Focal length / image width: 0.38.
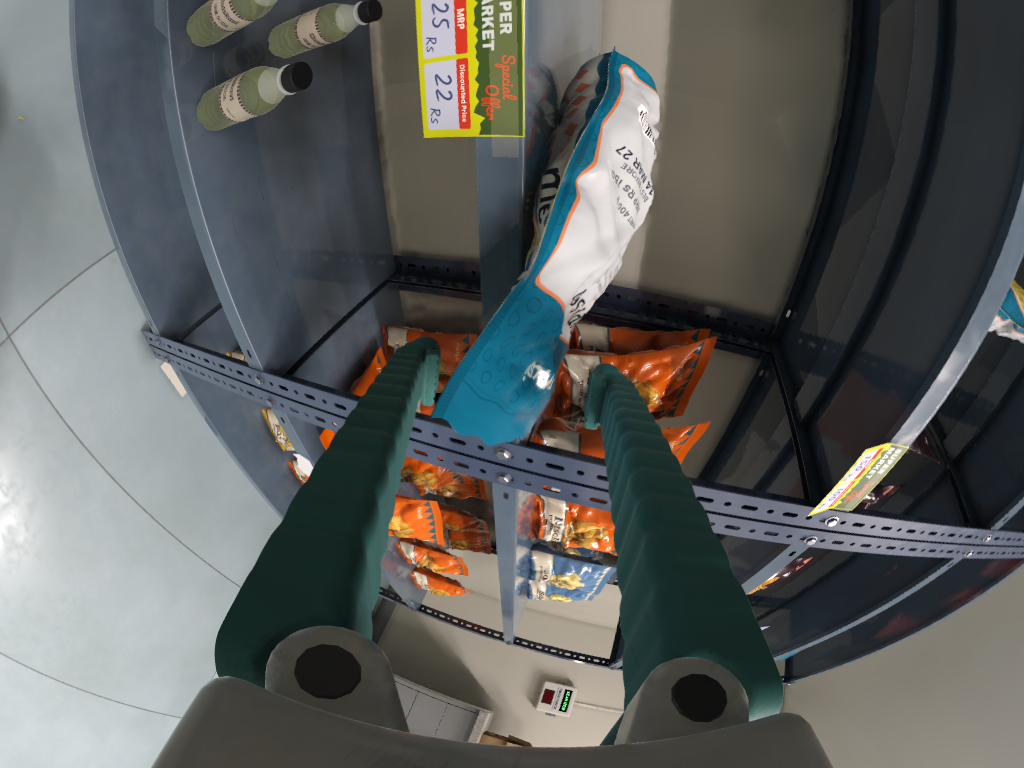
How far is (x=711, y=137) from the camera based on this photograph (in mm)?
463

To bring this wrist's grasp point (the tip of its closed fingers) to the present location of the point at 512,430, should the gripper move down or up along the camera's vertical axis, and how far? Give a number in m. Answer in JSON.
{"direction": "down", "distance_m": 0.037}

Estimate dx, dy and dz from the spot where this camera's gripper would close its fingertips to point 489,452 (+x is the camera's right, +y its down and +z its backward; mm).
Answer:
(-26, 79, -132)

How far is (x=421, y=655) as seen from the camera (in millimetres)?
1921

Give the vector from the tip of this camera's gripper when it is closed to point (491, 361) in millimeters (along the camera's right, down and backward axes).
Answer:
(-12, -9, 99)

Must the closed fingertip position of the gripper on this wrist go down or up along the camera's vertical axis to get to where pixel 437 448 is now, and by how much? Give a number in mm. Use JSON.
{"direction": "down", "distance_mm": 81}

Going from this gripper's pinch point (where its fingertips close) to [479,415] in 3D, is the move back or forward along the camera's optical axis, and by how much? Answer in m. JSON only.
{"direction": "back", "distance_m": 0.084}

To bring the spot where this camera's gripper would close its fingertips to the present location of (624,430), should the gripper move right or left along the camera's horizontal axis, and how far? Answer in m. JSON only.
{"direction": "right", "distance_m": 0.052}

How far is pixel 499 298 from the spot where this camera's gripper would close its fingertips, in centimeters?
6.5

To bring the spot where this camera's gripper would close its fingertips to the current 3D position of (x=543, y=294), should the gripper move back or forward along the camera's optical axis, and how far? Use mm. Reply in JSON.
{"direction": "back", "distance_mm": 94}

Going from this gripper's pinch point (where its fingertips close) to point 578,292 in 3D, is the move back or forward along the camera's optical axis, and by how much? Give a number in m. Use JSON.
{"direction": "back", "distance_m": 0.059}

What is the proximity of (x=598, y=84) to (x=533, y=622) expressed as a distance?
2.525 metres

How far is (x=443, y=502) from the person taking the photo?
4.653 ft

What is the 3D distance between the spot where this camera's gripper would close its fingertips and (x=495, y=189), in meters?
0.143

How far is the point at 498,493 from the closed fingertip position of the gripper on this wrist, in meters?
0.241

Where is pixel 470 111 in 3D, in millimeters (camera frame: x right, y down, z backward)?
(-27, -175, -209)

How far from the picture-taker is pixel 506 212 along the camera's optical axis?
251 mm

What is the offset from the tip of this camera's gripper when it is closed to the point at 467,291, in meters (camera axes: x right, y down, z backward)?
(-0.088, -0.177, -0.442)

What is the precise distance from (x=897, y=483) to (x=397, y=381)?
995mm

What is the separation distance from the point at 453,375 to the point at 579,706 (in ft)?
7.949
